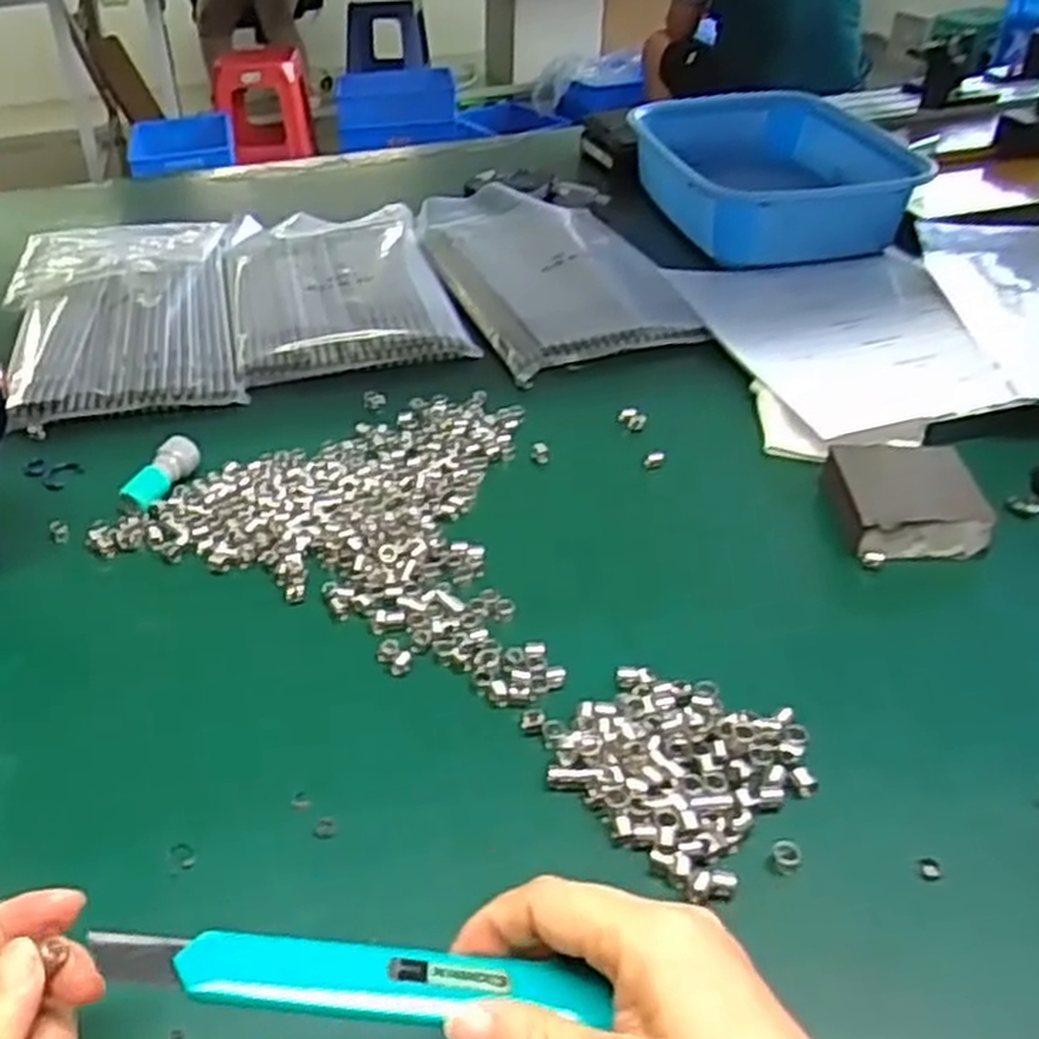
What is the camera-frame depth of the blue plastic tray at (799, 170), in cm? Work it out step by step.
Edge pixels: (644, 190), (933, 164)
Physical size across the view: about 27.6 cm
Size in pixels = sqrt((933 - 644)^2 + (190 - 164)^2) = 290 px
Focal length: about 960 px
Depth = focal length * physical size / size in pixels = 960 * 27.6 / 290 = 91.4 cm
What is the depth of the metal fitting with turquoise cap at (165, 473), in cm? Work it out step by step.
Edge pixels: (194, 442), (129, 507)
Physical size across the view: about 5.8 cm
Size in pixels = sqrt((194 - 129)^2 + (507 - 442)^2) = 92 px
Depth = focal length * physical size / size in pixels = 960 * 5.8 / 92 = 60.5 cm
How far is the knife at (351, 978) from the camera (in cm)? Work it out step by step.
Edge pixels: (97, 959), (612, 1001)
Physical size across the view: about 15.1 cm
Size in pixels = sqrt((612 - 97)^2 + (1001 - 959)^2) = 517 px
Depth = focal length * physical size / size in pixels = 960 * 15.1 / 517 = 28.0 cm
